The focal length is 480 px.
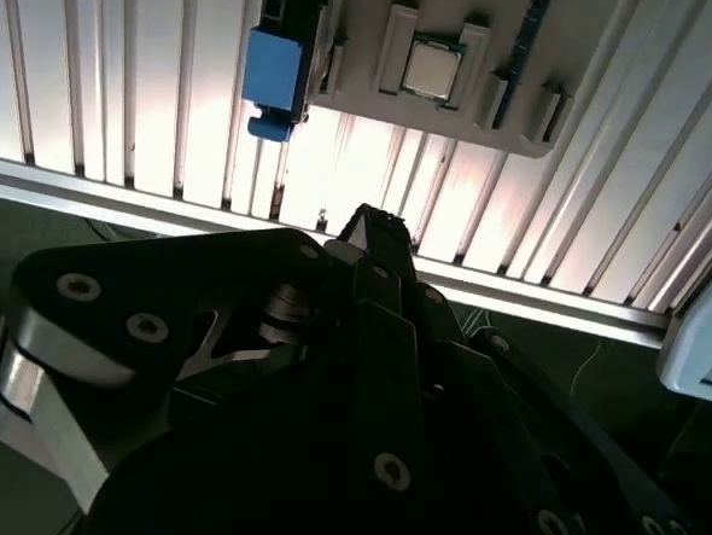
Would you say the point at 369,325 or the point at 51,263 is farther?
the point at 369,325

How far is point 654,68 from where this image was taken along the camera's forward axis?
0.326 meters

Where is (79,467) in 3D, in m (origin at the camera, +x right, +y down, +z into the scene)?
(-0.039, 0.028, 0.066)

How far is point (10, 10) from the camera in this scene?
1.052 ft

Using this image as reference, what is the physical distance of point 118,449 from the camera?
0.064 meters

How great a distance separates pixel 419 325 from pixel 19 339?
0.081 m

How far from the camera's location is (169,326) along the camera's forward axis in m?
0.074

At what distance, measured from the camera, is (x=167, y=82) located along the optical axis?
341 millimetres

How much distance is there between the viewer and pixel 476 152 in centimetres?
36.2

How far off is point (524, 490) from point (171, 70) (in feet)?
1.162

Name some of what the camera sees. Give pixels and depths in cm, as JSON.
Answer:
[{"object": "blue block", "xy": [274, 70], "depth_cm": 18.3}]

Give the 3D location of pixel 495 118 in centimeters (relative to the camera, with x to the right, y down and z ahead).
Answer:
(9.2, -9.9, 31.9)

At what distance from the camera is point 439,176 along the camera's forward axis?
0.375 meters

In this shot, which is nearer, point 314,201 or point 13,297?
point 13,297

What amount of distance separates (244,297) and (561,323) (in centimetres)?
40.4

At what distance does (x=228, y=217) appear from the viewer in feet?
1.298

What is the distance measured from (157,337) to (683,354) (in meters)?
0.453

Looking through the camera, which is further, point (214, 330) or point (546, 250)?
point (546, 250)
